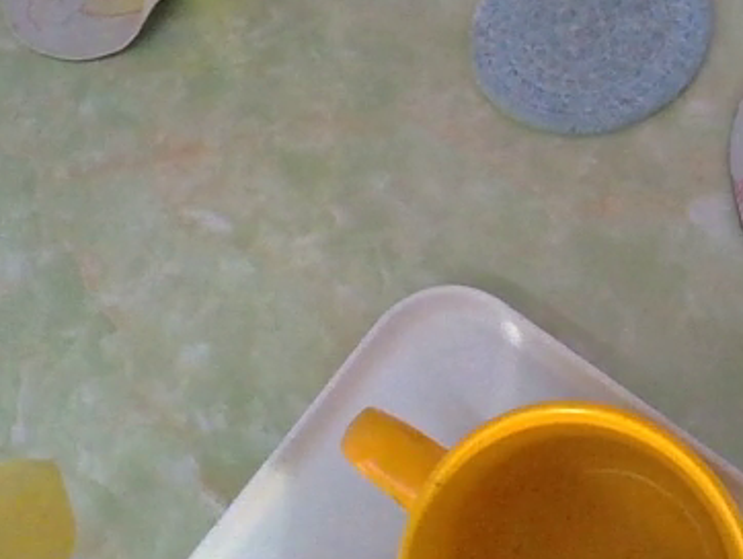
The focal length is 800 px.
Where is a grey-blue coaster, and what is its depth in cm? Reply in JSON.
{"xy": [592, 27], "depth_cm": 34.9}
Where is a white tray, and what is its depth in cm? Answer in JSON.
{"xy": [282, 547], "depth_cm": 28.8}
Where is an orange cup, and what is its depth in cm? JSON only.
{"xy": [577, 555], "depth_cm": 25.7}
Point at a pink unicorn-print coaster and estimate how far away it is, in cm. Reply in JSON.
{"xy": [76, 13], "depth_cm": 44.7}
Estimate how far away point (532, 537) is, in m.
0.262
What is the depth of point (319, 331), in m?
0.326
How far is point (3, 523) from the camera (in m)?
0.082
